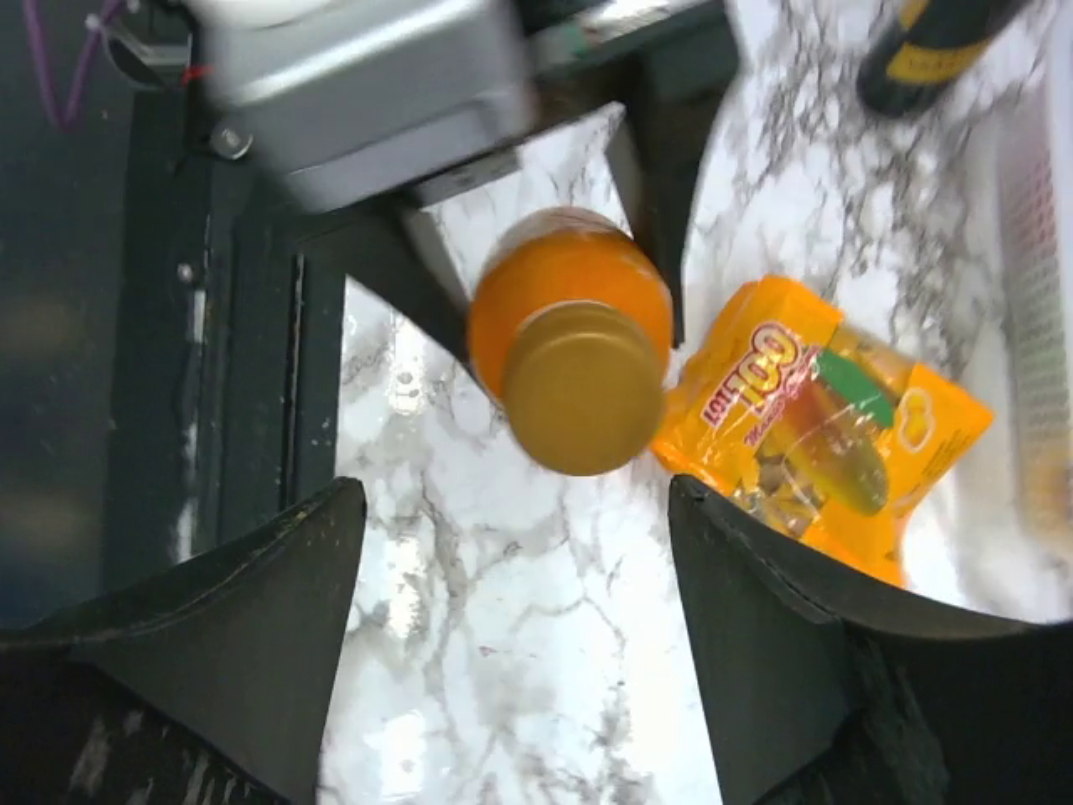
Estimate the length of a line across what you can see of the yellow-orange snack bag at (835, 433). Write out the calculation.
Actual size ≈ 15.1 cm
Edge pixels: (696, 354), (929, 487)
Size in pixels = √((929 - 696)² + (487 - 354)²) = 268 px
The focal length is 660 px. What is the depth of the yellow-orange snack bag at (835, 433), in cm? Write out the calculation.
Depth = focal length · actual size / size in pixels = 660 · 15.1 / 268 = 37.2 cm
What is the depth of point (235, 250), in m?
0.464
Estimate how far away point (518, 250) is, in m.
0.196
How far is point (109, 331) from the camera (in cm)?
46.2
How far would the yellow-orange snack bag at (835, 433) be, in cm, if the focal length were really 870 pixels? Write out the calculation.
Depth = focal length · actual size / size in pixels = 870 · 15.1 / 268 = 49.0 cm
